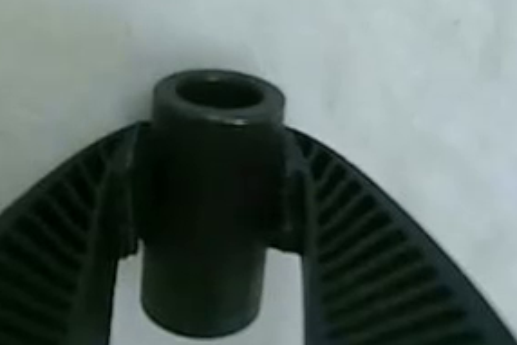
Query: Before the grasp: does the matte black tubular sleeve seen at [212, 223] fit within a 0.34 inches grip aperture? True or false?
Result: false
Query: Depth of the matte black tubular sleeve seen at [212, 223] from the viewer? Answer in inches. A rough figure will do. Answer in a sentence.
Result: The camera is 5 inches from the matte black tubular sleeve seen at [212, 223].
